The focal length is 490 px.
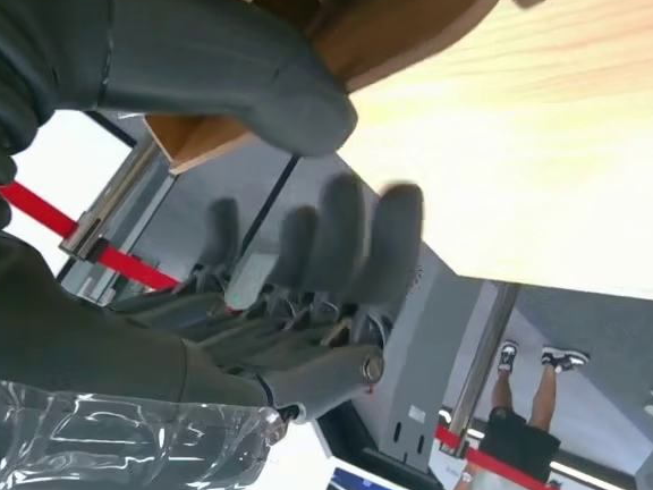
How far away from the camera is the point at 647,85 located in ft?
0.725

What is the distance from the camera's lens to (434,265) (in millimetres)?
1293

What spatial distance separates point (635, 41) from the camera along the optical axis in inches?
8.08

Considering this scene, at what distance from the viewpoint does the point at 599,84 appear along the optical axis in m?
0.233
